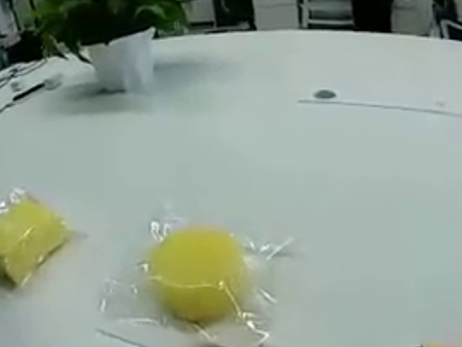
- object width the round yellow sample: 7.3 cm
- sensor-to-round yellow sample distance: 27.6 cm
